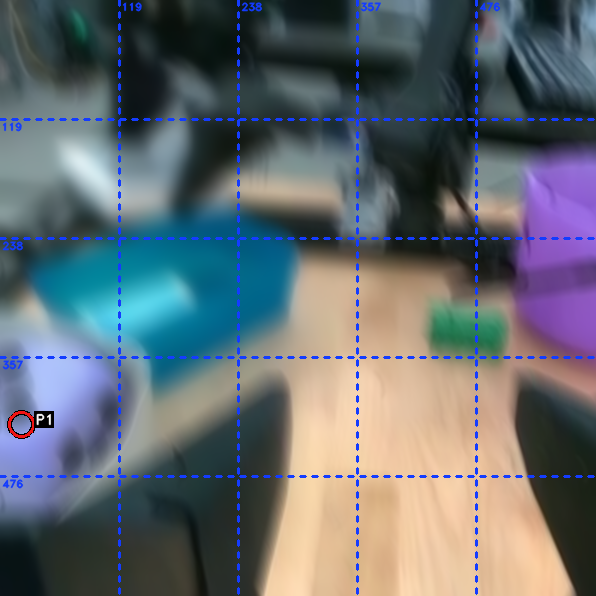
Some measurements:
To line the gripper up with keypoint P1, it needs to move 7.0 inches to the left.
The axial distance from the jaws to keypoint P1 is 5.3 inches.
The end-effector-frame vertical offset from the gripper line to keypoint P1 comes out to 3.7 inches down.
